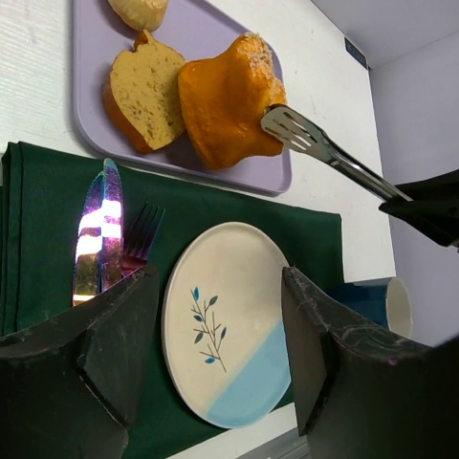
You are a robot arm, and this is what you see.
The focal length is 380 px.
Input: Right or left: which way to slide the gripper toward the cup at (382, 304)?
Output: right
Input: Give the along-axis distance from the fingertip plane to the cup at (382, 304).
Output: about 0.131 meters
